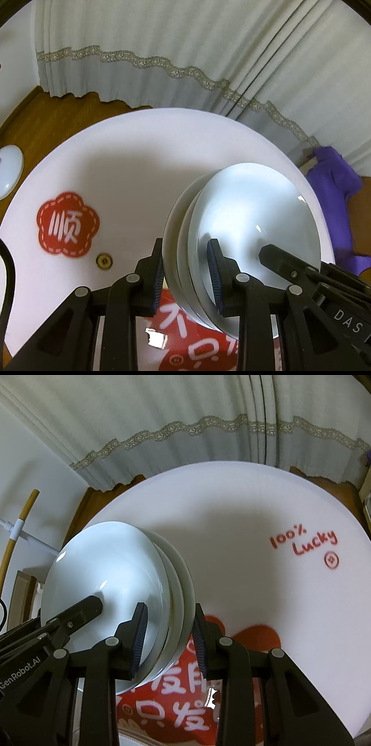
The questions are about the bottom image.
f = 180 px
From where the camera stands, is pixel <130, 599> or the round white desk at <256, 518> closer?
pixel <130, 599>

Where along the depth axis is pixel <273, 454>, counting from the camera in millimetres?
764

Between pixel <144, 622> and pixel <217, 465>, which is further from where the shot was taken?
pixel <217, 465>

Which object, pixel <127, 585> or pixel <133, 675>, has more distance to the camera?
pixel <127, 585>

